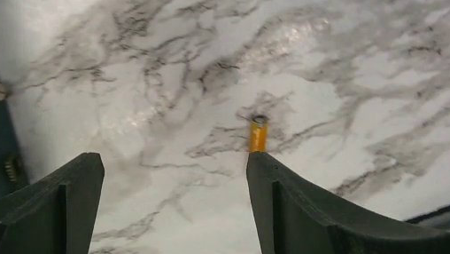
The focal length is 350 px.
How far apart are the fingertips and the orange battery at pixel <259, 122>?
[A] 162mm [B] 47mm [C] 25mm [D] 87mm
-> D
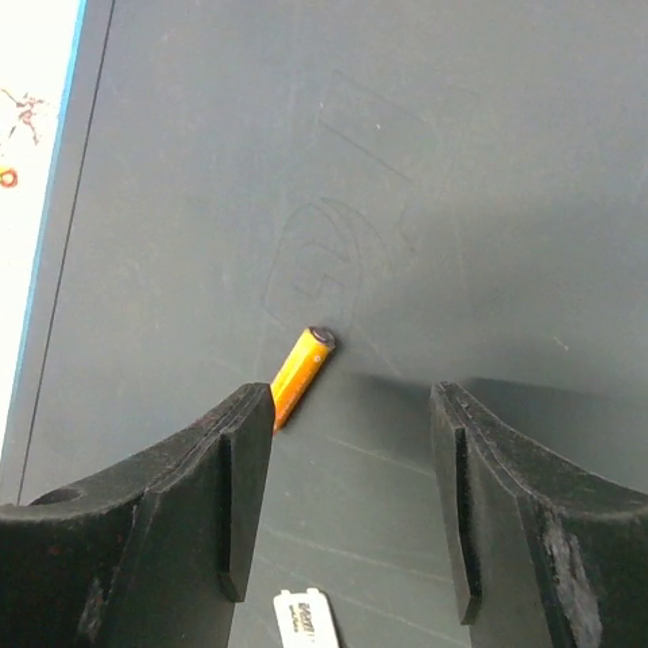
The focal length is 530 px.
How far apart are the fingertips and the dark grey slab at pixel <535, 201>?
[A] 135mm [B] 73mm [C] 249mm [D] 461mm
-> B
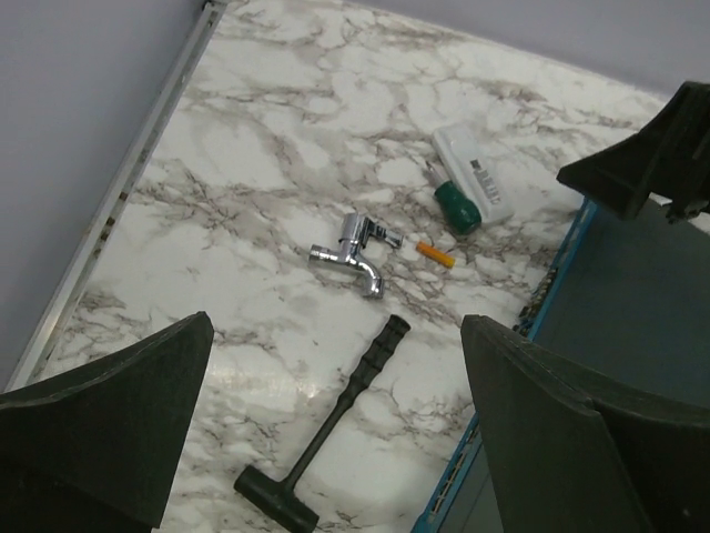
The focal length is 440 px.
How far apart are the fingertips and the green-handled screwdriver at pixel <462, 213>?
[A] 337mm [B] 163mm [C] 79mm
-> A
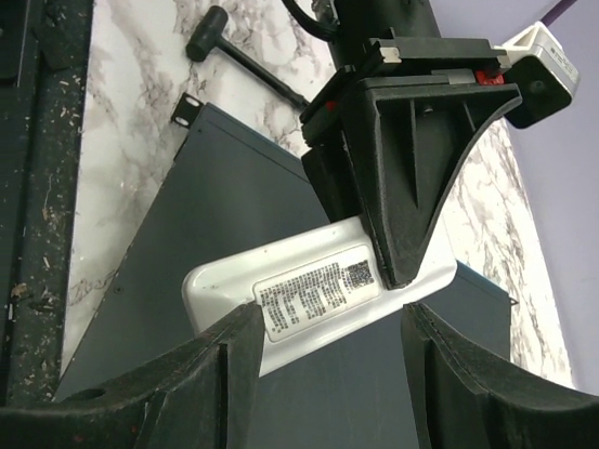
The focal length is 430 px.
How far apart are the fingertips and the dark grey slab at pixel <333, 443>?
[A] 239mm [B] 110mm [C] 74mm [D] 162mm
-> A
